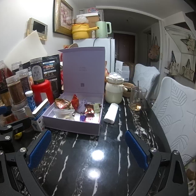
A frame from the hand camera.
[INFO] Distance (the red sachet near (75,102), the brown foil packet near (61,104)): 6.1 cm
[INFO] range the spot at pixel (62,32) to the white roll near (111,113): 92.5 cm
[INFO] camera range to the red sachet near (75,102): 40.4 cm
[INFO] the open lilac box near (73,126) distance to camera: 29.8 cm
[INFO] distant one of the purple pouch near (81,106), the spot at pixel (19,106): the purple pouch near (81,106)
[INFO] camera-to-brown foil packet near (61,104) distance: 38.0 cm
